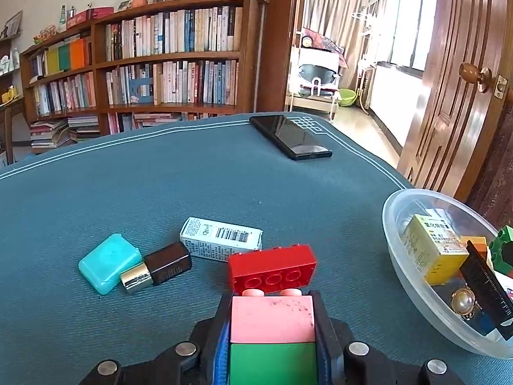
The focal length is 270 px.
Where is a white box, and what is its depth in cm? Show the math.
Position in the image: (207, 239)
Edge pixels: (217, 260), (224, 223)
Size in the image = √((224 - 217)² + (260 - 223)²) = 38 px
Physical size ≈ 3.1 cm
Distance from the camera = focal length · physical size / size in the image = 270 · 3.1 / 38 = 22.0 cm
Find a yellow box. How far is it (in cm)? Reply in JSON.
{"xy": [435, 247], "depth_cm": 18.6}
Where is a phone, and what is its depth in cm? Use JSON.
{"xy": [298, 144], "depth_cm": 39.5}
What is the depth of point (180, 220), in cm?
25.1
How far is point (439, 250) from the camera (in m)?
0.183
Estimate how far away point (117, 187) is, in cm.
28.3
